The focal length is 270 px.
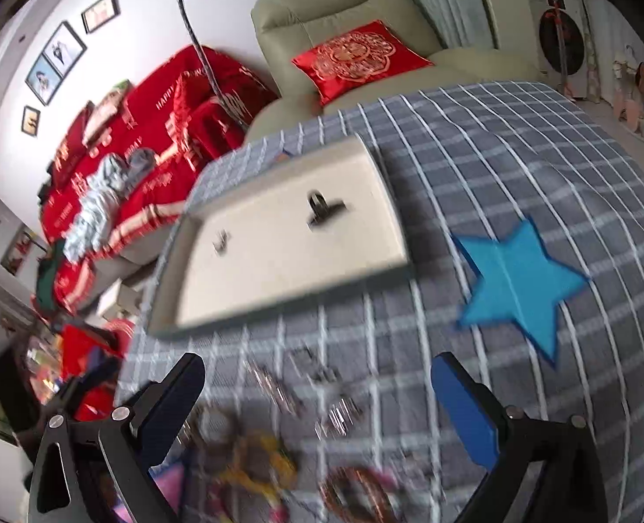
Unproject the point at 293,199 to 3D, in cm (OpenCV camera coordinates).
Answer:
(-3.6, -7.8, 33.1)

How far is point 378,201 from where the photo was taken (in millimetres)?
272

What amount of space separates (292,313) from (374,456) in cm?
13.5

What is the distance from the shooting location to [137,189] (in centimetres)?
115.6

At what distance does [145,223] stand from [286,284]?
1.160 metres

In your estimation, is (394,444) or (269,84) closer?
(394,444)

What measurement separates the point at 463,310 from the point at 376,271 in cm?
7.3

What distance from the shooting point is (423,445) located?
134 mm

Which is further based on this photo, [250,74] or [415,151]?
[250,74]

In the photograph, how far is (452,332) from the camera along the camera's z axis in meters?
0.172

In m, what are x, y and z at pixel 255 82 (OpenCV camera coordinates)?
(-0.362, -1.017, 1.244)

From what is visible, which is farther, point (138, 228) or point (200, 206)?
point (138, 228)

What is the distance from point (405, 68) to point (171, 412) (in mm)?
990

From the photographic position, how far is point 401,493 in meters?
0.119

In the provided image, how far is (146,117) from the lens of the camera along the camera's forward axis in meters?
1.229

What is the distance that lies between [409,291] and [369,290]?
3.2 cm

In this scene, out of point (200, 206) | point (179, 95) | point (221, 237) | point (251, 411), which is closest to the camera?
point (251, 411)

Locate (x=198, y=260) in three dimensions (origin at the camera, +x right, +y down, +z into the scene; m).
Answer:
(-0.170, -0.003, 0.344)

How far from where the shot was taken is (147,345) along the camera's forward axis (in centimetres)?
30.1

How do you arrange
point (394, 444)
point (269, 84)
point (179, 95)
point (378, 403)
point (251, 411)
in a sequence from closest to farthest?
point (394, 444)
point (378, 403)
point (251, 411)
point (179, 95)
point (269, 84)

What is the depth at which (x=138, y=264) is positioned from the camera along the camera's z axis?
1340mm

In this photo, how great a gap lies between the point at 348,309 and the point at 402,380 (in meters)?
0.074

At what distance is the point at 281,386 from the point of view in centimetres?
19.8
